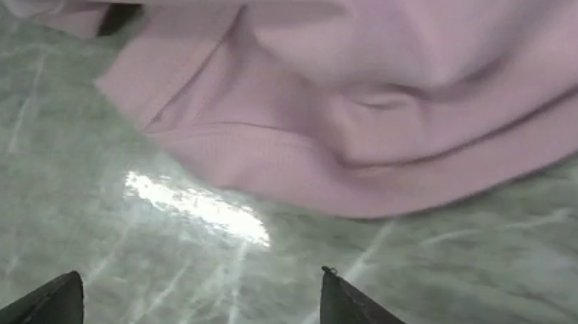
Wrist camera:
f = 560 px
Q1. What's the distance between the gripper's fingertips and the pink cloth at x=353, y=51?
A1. I'd put it at 79 millimetres.

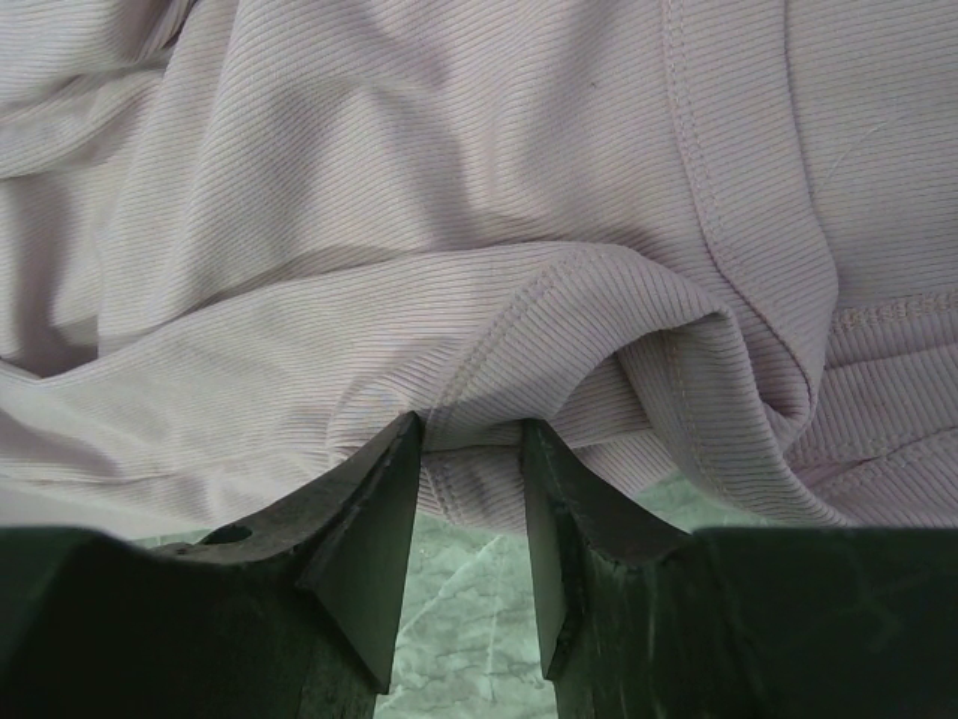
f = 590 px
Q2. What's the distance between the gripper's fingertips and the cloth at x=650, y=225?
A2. I'd put it at 67 millimetres.

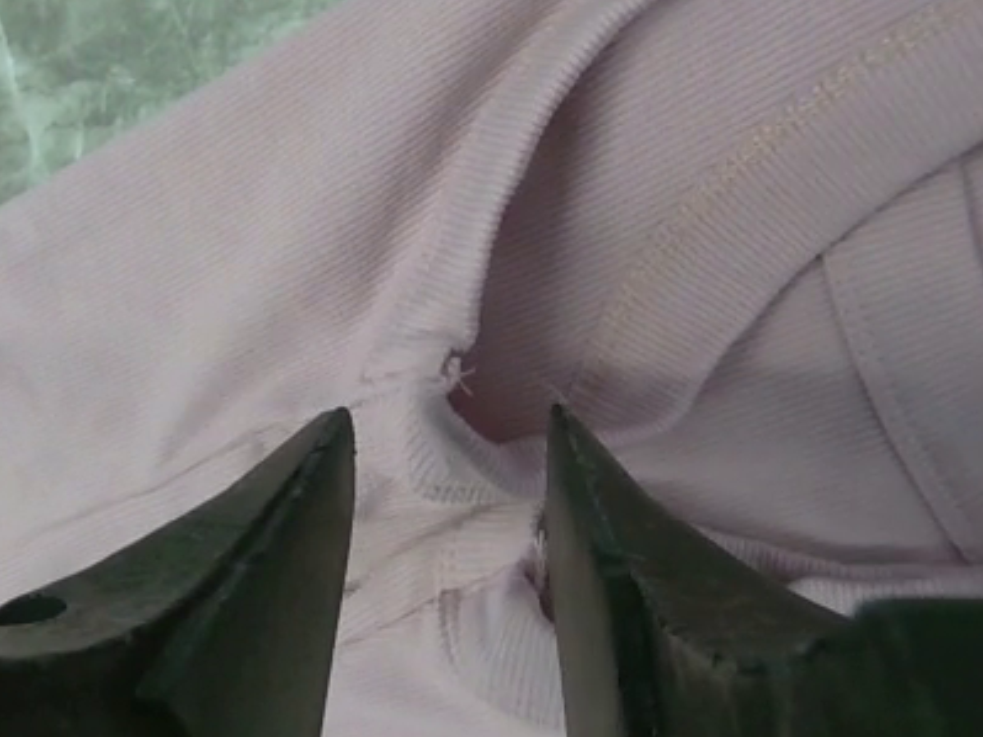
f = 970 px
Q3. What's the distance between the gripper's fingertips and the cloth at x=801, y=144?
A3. I'd put it at 77 millimetres.

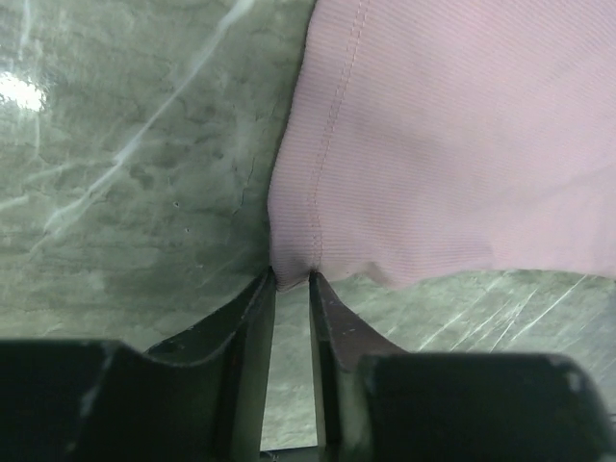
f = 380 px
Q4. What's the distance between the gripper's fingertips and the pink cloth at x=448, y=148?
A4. I'd put it at 85 millimetres.

